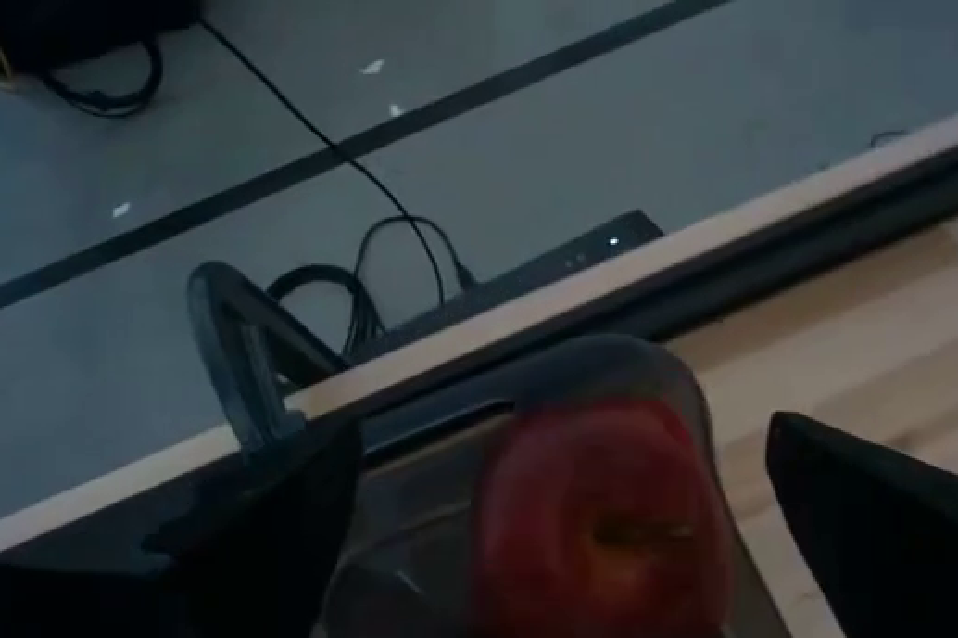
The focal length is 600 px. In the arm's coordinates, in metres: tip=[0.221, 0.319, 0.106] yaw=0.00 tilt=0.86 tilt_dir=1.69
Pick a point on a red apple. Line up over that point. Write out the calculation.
Red apple: at (606, 529)
Going straight down, the gripper lands at: (579, 473)
Error right in the image: about 0.005 m
Error up in the image: about -0.011 m
Image right, in the arm's axes = (cos(yaw), sin(yaw)) = (cos(0.00), sin(0.00)) = (1.000, 0.000)
Image up, in the arm's axes = (-sin(yaw), cos(yaw)) = (0.000, 1.000)
Move = error right * image right + error up * image up = 0.005 * (1.000, 0.000) + (-0.011) * (0.000, 1.000) = (0.005, -0.011) m
New position = tip + move = (0.221, 0.319) + (0.005, -0.011) = (0.226, 0.308) m
Length of the move = sqrt(0.005^2 + (-0.011)^2) = 0.012 m
Lined up already (within 0.02 m)? 0.012 < 0.02, so yes
